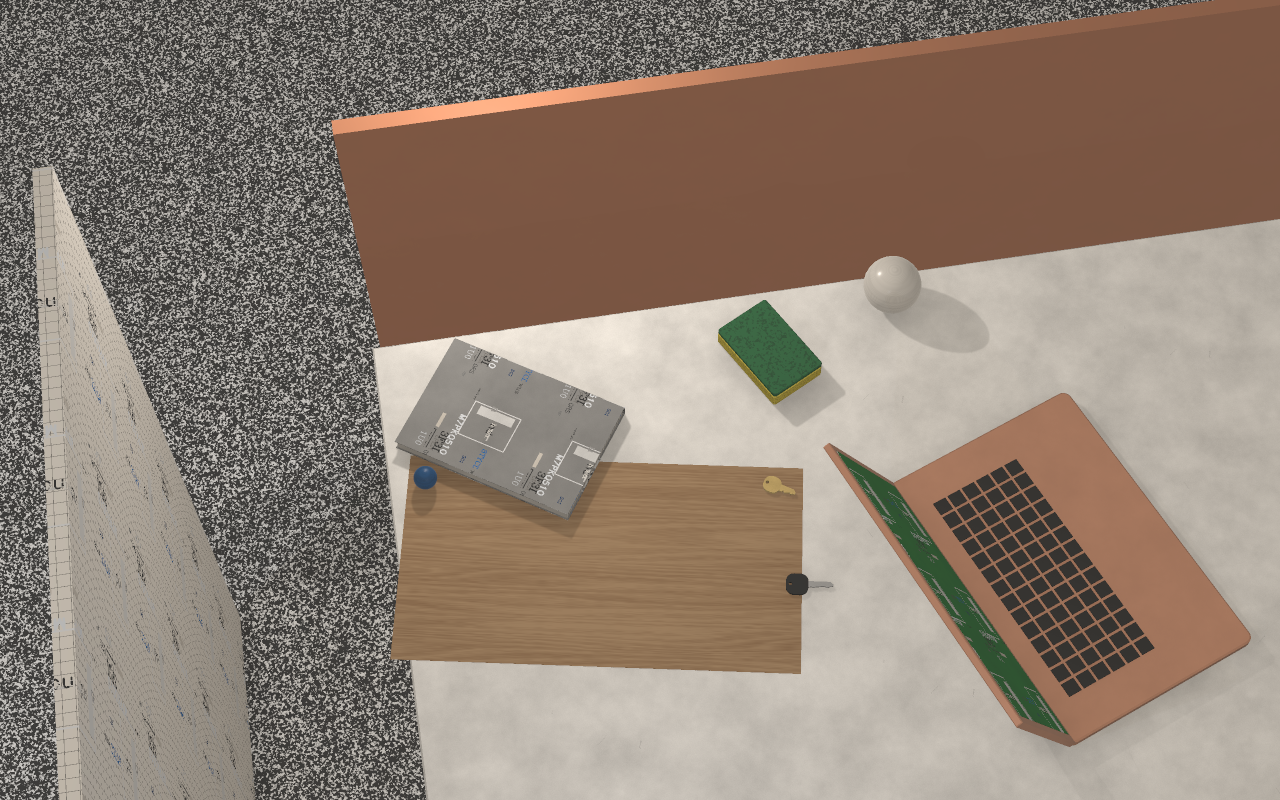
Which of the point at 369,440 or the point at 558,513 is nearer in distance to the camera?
the point at 558,513

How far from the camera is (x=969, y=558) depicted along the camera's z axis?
2550mm

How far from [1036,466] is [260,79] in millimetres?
1680

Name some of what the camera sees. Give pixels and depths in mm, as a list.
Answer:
- key (802, 584): 2547 mm
- laptop (1052, 571): 2541 mm

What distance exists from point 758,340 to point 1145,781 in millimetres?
653

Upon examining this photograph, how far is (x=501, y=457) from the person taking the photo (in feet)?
8.565

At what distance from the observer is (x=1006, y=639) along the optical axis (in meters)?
2.504

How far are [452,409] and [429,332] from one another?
0.517 metres

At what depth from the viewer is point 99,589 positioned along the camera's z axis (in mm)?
2228

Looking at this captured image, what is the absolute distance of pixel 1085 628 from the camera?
2510 mm

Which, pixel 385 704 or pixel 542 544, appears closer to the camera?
pixel 542 544

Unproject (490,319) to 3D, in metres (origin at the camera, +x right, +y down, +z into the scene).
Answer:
(-0.202, -0.109, 3.137)

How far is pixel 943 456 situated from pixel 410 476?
599mm

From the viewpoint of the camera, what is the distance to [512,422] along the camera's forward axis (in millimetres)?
2631

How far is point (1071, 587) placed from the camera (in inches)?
99.70

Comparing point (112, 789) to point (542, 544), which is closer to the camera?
point (112, 789)

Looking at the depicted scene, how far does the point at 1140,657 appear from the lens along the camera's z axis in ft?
8.179

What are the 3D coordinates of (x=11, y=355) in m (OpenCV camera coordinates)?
(-0.953, -0.067, 3.527)
